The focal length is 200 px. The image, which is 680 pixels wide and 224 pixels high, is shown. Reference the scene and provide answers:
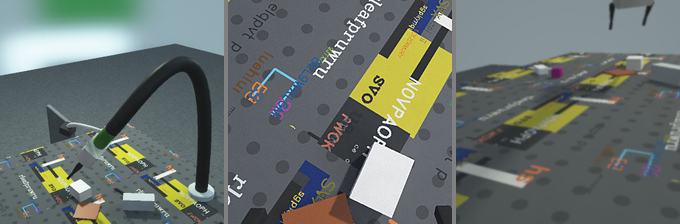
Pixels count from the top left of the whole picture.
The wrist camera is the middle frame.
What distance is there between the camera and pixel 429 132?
264 mm

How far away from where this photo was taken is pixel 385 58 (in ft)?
0.980

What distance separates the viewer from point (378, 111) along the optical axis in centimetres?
27.6

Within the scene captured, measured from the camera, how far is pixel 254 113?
0.285 metres

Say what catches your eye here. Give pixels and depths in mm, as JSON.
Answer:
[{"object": "block", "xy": [382, 179], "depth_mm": 214}]

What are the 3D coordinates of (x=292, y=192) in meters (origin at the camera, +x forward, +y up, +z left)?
(0.253, -0.099, 0.057)

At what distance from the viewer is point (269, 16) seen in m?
0.326

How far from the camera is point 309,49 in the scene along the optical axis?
30.8 cm

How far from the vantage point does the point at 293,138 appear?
0.272 m

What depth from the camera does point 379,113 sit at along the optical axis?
27.6 cm
